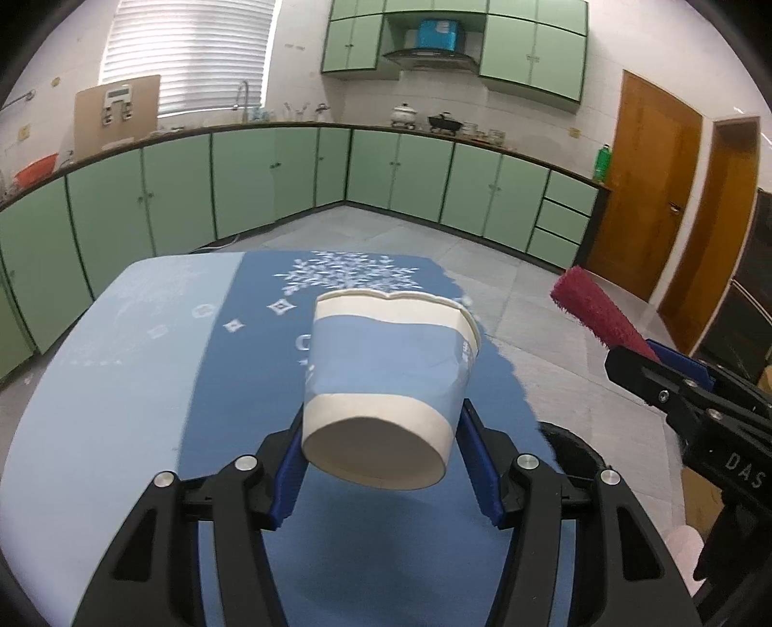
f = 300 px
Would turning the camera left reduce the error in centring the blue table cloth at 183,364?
yes
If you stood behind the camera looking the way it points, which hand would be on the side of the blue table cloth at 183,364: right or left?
left
